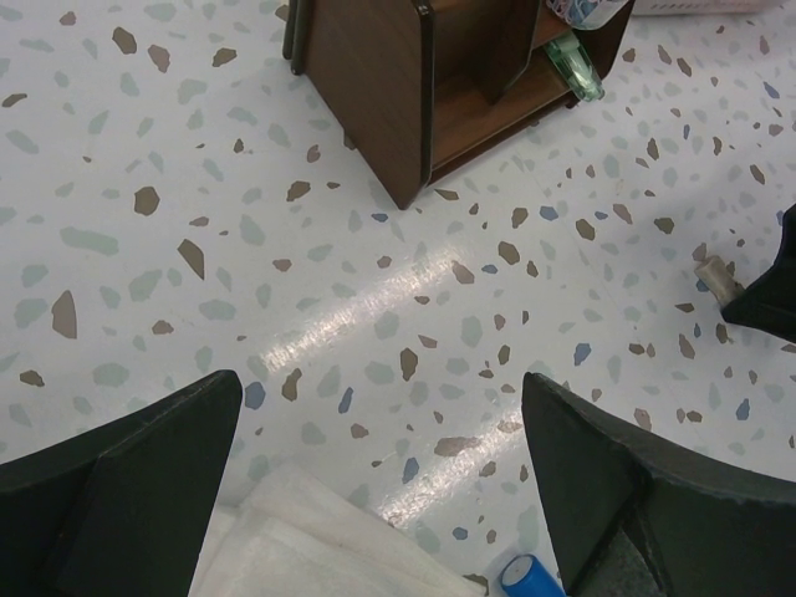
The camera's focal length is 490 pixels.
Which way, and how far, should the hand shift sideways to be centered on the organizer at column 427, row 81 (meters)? That's 0.020 meters right.
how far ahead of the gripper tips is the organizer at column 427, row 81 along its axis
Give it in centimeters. The organizer at column 427, row 81: 15.7 centimeters.
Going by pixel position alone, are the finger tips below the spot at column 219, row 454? No.
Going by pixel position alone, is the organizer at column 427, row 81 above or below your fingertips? The organizer at column 427, row 81 appears above the fingertips in the picture.
